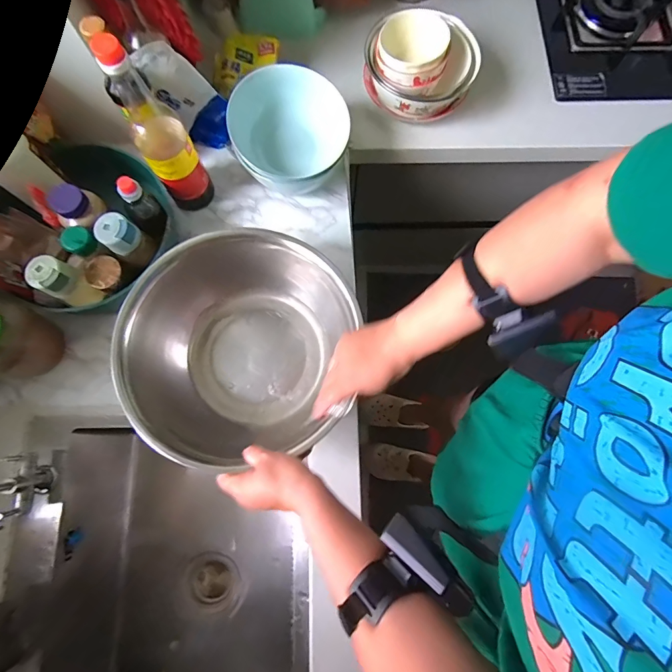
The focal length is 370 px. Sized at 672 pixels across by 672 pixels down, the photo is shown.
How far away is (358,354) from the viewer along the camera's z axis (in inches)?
18.25

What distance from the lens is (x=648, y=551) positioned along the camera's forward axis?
0.173 meters

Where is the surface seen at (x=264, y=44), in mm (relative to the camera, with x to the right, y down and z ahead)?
(-131, -534, 686)

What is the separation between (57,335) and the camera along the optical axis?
0.604m

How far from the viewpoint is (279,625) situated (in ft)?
2.317

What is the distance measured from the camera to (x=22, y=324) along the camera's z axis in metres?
0.553

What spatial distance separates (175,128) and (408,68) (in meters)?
0.399

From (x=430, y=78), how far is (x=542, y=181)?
0.358 metres

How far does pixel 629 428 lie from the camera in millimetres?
203

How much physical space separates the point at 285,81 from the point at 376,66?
0.542 feet

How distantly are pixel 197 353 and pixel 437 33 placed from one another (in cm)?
69.5

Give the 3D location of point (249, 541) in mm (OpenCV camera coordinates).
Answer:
(-170, 405, 738)

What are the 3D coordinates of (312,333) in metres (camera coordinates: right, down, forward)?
(-0.039, -0.005, 0.625)

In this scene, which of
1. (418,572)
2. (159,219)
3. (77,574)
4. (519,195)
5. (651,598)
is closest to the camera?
(651,598)

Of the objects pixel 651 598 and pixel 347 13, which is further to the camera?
pixel 347 13

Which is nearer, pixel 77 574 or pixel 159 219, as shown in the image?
pixel 159 219

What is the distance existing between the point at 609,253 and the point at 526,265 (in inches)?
2.42

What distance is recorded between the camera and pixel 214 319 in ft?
2.081

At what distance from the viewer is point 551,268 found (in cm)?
33.5

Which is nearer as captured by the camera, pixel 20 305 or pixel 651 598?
pixel 651 598

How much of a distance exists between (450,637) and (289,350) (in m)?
0.424

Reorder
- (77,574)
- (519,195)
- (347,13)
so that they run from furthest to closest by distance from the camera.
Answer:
(519,195)
(347,13)
(77,574)

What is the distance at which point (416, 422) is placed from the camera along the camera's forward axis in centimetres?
127.3
